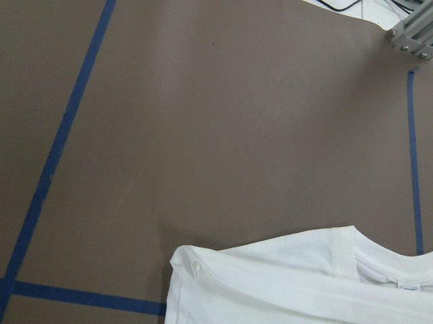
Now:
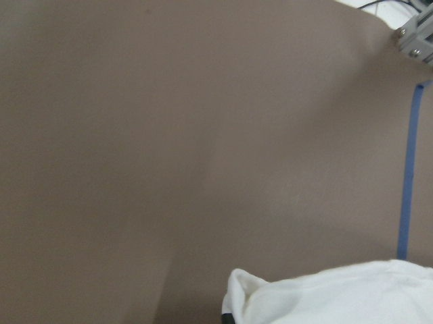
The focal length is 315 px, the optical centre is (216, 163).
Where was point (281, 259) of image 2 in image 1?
[339, 207]
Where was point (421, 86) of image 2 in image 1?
[412, 72]
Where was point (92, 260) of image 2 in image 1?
[224, 222]
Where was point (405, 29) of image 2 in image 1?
[395, 31]
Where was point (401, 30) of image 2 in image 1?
[392, 31]
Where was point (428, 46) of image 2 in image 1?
[414, 42]
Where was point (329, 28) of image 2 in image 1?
[340, 36]
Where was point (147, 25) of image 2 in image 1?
[217, 53]
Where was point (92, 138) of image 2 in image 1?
[203, 141]
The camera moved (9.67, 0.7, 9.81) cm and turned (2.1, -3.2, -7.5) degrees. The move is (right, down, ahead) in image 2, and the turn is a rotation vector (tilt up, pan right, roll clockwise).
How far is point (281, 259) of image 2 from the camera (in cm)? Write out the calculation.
Match in image 1: (339, 207)
Lens distortion: small
Corrected for the turn = (339, 207) rotated by (-2.1, 3.2, 7.5) degrees = (353, 237)
Parallax in x = 353 − 281 = 72 px
Pixels from centre = 353 − 216 = 137 px
Depth = (focal length × move right − pixels from centre × move ahead) / parallax = (315 × 9.67 − 137 × 9.81) / 72 = (3046.05 − 1343.97) / 72 = 1702.08 / 72 = 23.6 cm
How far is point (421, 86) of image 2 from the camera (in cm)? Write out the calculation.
Match in image 1: (412, 72)
Lens distortion: small
Corrected for the turn = (412, 72) rotated by (-2.1, 3.2, 7.5) degrees = (445, 109)
Parallax in x = 445 − 421 = 24 px
Pixels from centre = 445 − 216 = 229 px
Depth = (focal length × move right − pixels from centre × move ahead) / parallax = (315 × 9.67 − 229 × 9.81) / 24 = (3046.05 − 2246.49) / 24 = 799.56 / 24 = 33.3 cm
